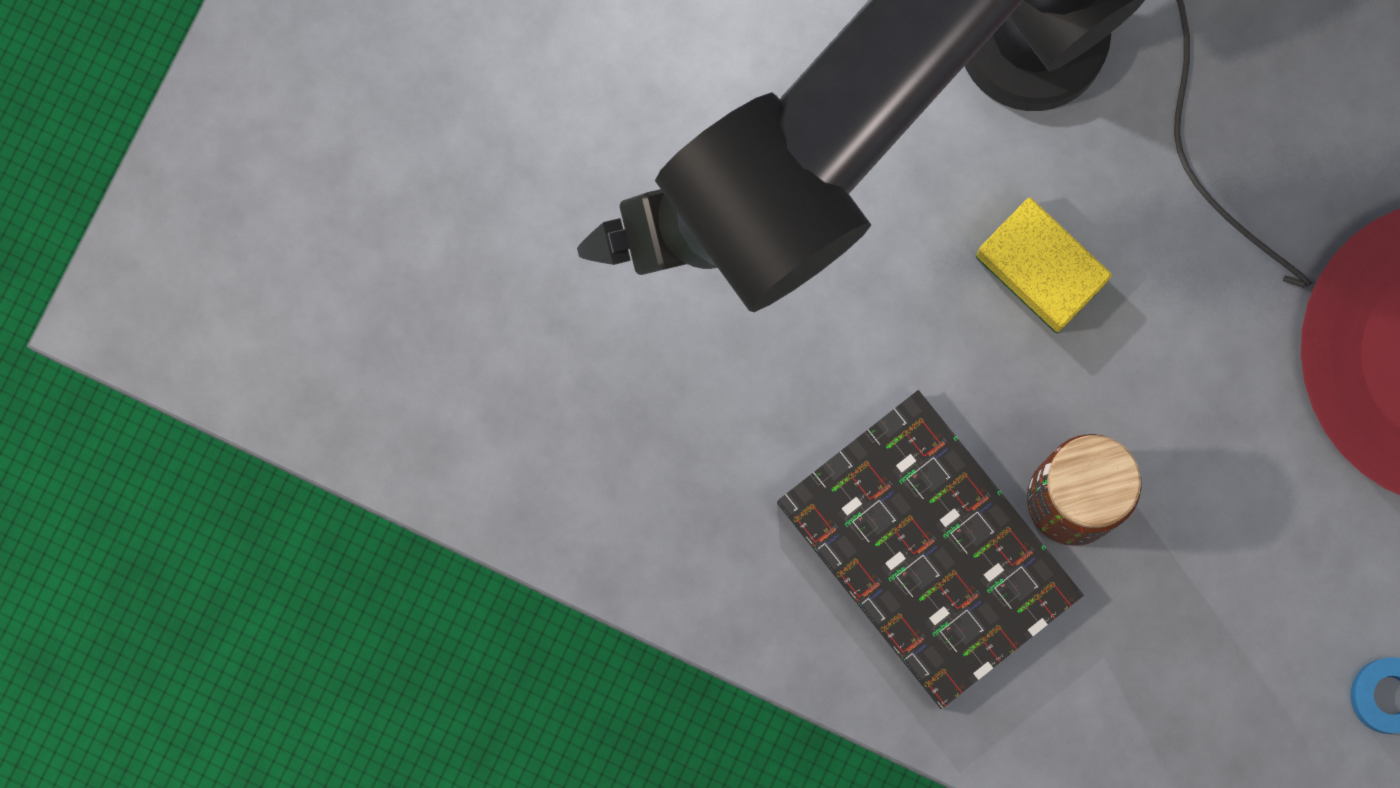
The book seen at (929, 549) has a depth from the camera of two hundred fifty-seven centimetres.
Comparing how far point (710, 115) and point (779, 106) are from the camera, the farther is point (710, 115).
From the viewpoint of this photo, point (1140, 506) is two hundred sixty centimetres away.
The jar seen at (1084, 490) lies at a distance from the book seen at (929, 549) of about sixteen centimetres.
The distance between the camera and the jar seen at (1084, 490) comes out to two hundred forty-six centimetres.
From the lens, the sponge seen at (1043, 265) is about two hundred fifty-nine centimetres away.
